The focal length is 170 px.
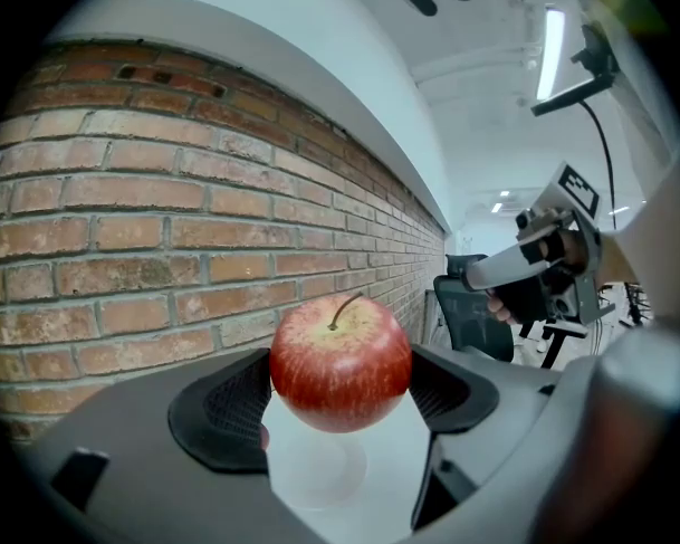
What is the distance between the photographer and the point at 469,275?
0.139 m

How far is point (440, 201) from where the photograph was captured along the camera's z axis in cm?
123.5

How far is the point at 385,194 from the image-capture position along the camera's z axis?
69.5 centimetres

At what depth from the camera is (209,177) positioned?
8.36 inches

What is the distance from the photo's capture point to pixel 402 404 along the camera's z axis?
0.266 metres

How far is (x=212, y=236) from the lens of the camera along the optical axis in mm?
229

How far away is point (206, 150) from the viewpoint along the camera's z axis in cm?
19.8

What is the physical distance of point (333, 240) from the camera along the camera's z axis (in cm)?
44.8

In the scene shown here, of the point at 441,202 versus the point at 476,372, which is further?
the point at 441,202

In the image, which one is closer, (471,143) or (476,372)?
(476,372)

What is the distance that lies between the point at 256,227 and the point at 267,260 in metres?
0.066

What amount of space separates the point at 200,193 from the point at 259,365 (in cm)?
28.4

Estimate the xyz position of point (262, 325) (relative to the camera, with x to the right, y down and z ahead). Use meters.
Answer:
(-0.149, 0.104, 0.301)

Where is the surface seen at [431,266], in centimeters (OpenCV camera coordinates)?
(91.0, -5.5, 155.1)

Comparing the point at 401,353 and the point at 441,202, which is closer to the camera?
the point at 401,353

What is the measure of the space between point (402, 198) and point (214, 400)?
1.018 meters

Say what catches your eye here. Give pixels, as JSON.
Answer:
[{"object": "plate", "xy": [308, 474]}]

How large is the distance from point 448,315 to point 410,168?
0.739m
